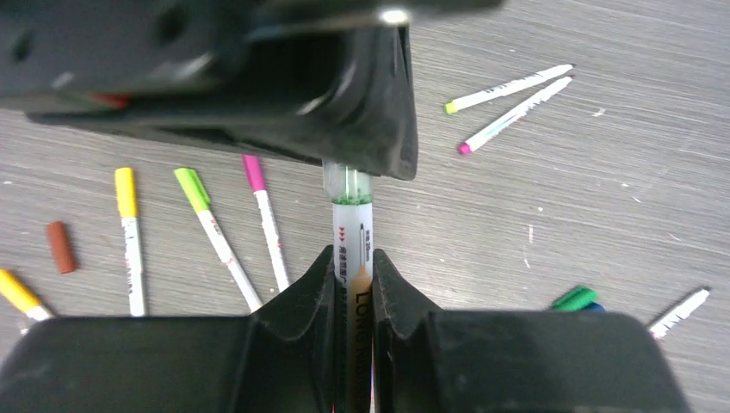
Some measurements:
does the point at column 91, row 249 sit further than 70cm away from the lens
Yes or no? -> no
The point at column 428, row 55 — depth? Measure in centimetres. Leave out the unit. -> 34.4
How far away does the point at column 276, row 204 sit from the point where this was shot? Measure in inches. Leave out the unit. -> 12.7
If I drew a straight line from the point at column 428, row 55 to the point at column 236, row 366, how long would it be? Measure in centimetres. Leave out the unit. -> 35.5
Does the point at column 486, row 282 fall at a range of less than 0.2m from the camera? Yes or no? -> no
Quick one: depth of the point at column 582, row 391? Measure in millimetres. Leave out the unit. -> 30
